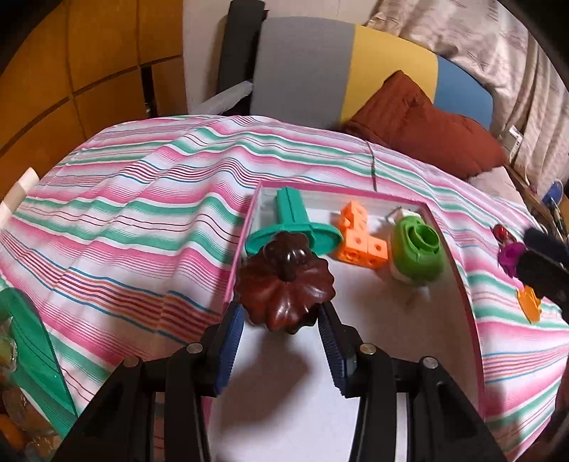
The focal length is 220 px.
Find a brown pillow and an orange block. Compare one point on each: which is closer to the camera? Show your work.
Brown pillow: pixel (400, 119), depth ~ 38.6 cm
Orange block: pixel (376, 246), depth ~ 17.3 cm
Compare the depths: 17.3 < 38.6
Closer: orange block
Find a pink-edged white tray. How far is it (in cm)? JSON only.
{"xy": [281, 408], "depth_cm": 11.1}
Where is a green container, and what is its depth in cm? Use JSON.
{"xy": [418, 255], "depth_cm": 14.6}
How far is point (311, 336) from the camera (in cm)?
14.2
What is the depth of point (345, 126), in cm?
43.7
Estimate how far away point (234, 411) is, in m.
0.107
